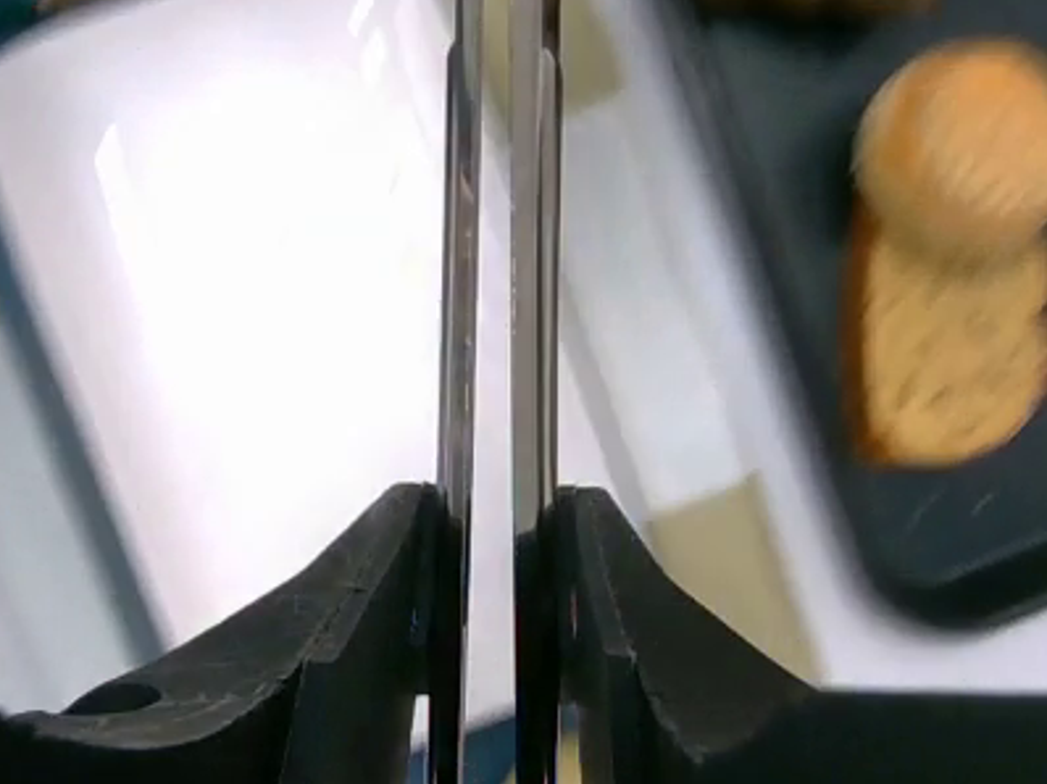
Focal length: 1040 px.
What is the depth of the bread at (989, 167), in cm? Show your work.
Real size ≈ 6.5 cm
Endpoints: (896, 74), (1045, 223)
Apparent size = √((1045 - 896)² + (223 - 74)²) = 211 px
Distance = focal length · real size / apparent size = 1040 · 6.5 / 211 = 32.0 cm
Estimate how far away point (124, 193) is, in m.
0.331
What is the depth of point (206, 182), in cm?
33.5
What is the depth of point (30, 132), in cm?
32.2
